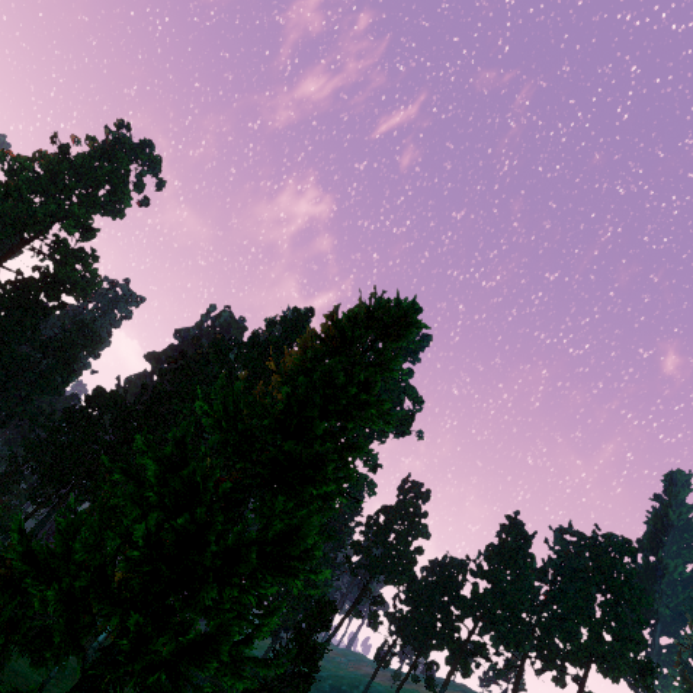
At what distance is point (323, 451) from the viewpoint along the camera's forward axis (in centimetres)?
1269

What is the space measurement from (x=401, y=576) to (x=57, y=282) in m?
56.8

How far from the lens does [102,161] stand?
64160 mm

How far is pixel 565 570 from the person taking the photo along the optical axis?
6092cm

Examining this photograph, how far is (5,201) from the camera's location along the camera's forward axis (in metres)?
56.0

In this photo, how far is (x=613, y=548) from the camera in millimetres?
59946

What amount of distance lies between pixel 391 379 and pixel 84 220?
4403 cm

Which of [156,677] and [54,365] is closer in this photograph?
[156,677]

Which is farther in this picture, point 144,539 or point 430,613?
point 430,613

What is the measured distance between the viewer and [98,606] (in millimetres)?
9962

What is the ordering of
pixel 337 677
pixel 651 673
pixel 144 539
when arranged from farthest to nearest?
pixel 337 677
pixel 651 673
pixel 144 539

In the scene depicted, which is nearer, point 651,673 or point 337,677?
point 651,673

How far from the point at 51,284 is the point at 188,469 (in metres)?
57.6

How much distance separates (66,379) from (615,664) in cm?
7290

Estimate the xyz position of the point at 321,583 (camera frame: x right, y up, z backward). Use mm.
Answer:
(-3833, -36487, -68383)

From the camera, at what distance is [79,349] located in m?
61.4

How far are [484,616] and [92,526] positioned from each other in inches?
2327

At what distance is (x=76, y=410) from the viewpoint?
57.6m

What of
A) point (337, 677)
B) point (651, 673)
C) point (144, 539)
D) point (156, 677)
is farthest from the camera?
point (337, 677)

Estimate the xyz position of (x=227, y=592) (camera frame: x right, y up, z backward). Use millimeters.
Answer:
(-2643, -5468, -9806)

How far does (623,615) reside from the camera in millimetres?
53163

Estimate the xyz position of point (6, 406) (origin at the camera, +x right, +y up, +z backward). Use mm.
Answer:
(-41869, -7550, -55367)

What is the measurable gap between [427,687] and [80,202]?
79.0 m
